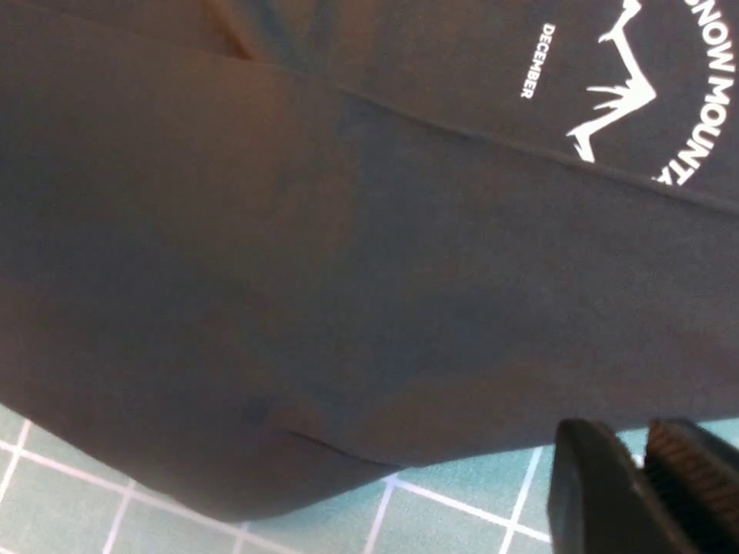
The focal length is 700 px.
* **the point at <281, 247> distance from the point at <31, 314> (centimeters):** 11
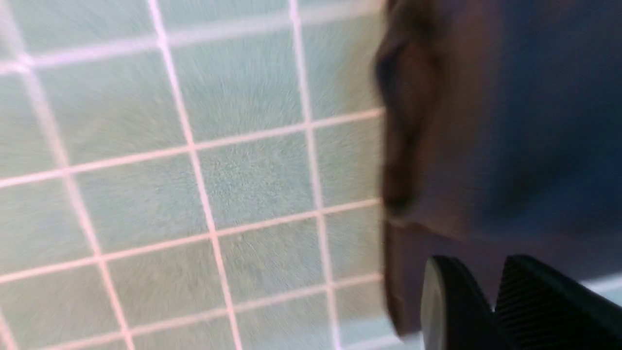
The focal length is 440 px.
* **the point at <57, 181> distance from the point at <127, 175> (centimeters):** 3
